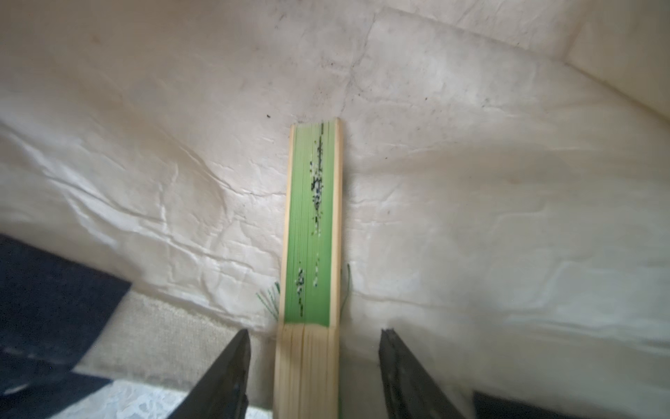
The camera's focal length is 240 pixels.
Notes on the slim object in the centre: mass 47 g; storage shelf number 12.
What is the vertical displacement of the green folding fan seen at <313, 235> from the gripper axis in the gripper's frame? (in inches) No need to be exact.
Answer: 1 up
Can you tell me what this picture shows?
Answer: A slim green and pale wood-coloured object, which looks like a closed folding fan, lies on a wrinkled off-white surface, with dark gripper fingers at the bottom edge.
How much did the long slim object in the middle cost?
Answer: Can't tell from the photo.
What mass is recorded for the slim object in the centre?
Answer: Its recorded mass is 47 g.
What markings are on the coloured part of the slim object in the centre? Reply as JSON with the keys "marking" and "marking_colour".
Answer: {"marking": "irregular speckles", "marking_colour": "black"}
